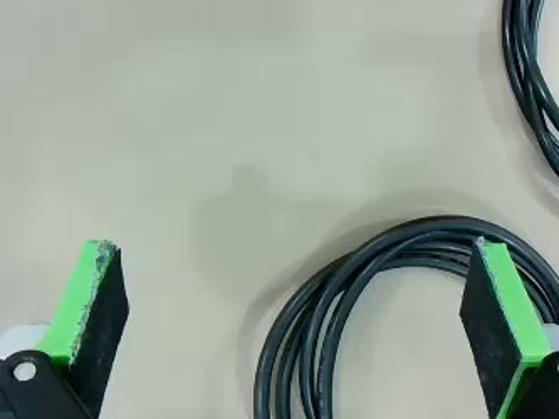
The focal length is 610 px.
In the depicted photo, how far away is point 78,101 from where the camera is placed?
9.29 inches

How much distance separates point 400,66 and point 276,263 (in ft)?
0.335

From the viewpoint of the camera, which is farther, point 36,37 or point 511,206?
point 511,206

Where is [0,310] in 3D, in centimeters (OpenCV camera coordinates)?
(-11.7, 4.5, 23.5)

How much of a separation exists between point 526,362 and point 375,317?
0.535 feet

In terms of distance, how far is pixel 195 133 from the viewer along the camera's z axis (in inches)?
9.66

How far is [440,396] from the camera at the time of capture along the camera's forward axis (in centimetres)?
27.4

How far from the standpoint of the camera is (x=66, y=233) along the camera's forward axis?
9.38 inches

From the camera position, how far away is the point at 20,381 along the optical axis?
94mm

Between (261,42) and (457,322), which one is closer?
(261,42)

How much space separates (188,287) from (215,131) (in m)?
0.066

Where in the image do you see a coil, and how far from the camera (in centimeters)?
(403, 322), 26.7 centimeters

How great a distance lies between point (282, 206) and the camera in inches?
9.99

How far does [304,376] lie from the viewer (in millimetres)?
254

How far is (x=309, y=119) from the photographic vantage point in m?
0.253

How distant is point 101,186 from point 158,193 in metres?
0.024

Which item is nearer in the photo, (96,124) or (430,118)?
(96,124)

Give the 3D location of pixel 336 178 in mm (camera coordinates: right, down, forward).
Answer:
(24, -13, 257)
